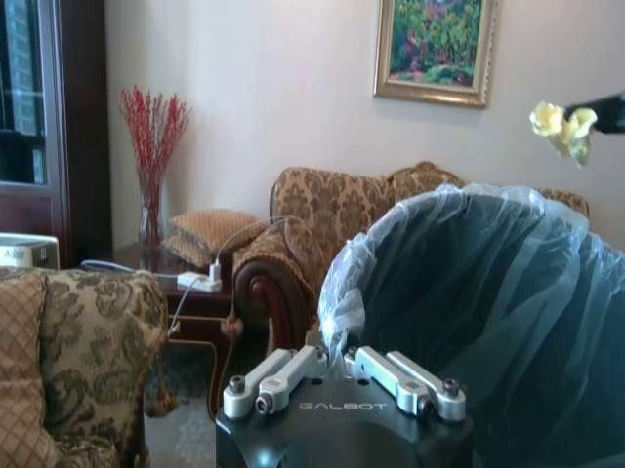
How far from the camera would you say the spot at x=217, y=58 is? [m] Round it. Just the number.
2.16
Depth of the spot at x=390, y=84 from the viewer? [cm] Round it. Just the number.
224
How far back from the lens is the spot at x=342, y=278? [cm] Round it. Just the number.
20
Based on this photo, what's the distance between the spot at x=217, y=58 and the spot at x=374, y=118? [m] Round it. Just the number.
1.13
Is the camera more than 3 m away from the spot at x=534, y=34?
no
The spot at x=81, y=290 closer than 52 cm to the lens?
no
